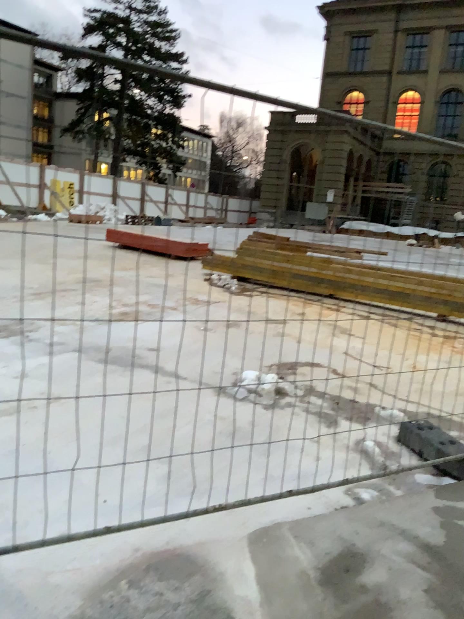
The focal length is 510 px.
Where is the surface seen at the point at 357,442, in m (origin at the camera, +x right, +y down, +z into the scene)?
(0.87, 0.96, 3.54)

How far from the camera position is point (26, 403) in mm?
3566

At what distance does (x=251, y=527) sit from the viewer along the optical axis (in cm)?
249

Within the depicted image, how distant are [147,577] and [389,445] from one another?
2.05 m

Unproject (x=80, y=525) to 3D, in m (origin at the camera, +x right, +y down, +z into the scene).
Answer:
(-0.70, 1.03, 2.39)

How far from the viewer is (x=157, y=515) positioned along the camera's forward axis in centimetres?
241

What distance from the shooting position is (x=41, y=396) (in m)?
3.69

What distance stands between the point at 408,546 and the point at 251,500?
2.56 feet

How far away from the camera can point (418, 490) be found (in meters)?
2.96

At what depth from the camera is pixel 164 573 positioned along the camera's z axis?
2143 millimetres

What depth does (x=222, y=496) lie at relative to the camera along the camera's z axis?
2.59m

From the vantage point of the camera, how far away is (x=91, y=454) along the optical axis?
2.89 m

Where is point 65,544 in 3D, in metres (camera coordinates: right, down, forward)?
(-0.71, 1.04, 2.20)

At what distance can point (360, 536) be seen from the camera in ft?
8.11
